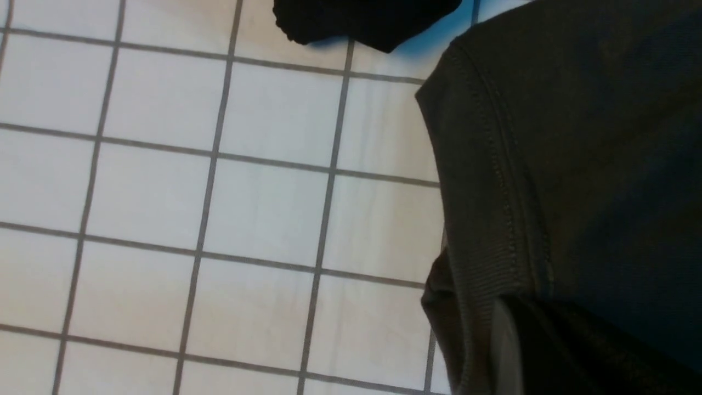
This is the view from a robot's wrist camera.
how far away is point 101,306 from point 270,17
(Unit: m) Approximately 0.137 metres
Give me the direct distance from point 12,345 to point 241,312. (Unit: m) Approximately 0.095 metres
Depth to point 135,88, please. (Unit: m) Approximately 0.207 metres
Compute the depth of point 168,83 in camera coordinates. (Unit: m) Approximately 0.206 metres
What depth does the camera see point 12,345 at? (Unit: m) Approximately 0.203 metres
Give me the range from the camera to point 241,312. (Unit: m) Approximately 0.199 metres
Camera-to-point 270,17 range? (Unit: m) Approximately 0.205 metres
